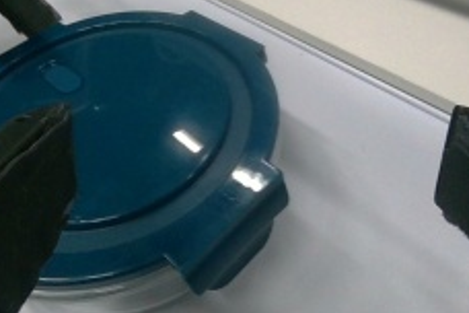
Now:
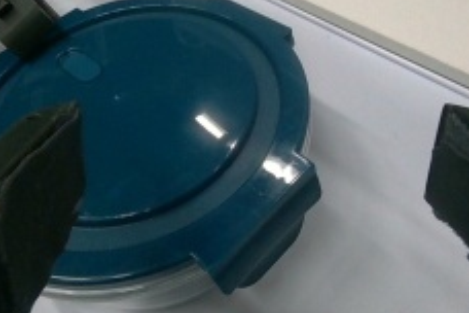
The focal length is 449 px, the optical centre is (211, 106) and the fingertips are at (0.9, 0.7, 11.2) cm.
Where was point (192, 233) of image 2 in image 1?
[166, 236]
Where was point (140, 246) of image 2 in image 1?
[116, 248]
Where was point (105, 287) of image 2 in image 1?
[82, 287]
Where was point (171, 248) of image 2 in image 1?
[146, 250]
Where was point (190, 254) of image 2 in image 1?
[163, 255]
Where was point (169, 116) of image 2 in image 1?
[146, 126]
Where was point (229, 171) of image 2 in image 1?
[201, 179]
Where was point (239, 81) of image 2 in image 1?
[214, 95]
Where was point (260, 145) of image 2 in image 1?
[232, 154]
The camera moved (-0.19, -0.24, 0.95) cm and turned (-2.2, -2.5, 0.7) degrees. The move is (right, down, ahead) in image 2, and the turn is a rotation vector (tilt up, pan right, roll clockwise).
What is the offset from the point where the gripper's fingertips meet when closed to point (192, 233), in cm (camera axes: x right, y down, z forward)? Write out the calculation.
In image 1: (166, 236)
Lens distortion: small
With the camera's turn undone = (166, 236) rotated by (2.2, 2.5, -0.7) degrees = (188, 218)
Parallax in y = 218 - 233 = -15 px
Pixels from centre = 218 - 106 = 112 px
Depth = (focal length × move down - pixels from centre × move ahead) / parallax = (449 × (-0.24) - 112 × 0.95) / (-15) = (-107.76 - 106.4) / (-15) = -214.16 / (-15) = 14.3 cm
Right of the camera = (x - centre x) × depth / focal length = (192 - 211) × 14.3 / 449 = -0.6 cm
Down from the camera = (y - centre y) × depth / focal length = (233 - 106) × 14.3 / 449 = 4.0 cm
From the fingertips = (right, down, depth) - fingertips = (-0.6, 4.0, 14.3) - (0.9, 0.7, 11.2) = (-1.5, 3.3, 3.1) cm
Would closing now pinch that exact spot? no
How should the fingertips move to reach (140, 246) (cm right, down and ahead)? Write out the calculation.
In image 1: (116, 248)
Lens distortion: small
With the camera's turn undone = (116, 248) rotated by (2.2, 2.5, -0.7) degrees = (139, 229)
Parallax in y = 229 - 246 = -17 px
Pixels from centre = 229 - 106 = 123 px
Depth = (focal length × move down - pixels from centre × move ahead) / parallax = (449 × (-0.24) - 123 × 0.95) / (-17) = (-107.76 - 116.85) / (-17) = -224.61 / (-17) = 13.2 cm
Right of the camera = (x - centre x) × depth / focal length = (140 - 211) × 13.2 / 449 = -2.1 cm
Down from the camera = (y - centre y) × depth / focal length = (246 - 106) × 13.2 / 449 = 4.1 cm
From the fingertips = (right, down, depth) - fingertips = (-2.1, 4.1, 13.2) - (0.9, 0.7, 11.2) = (-3.0, 3.4, 2.0) cm
Would closing now pinch that exact spot? no
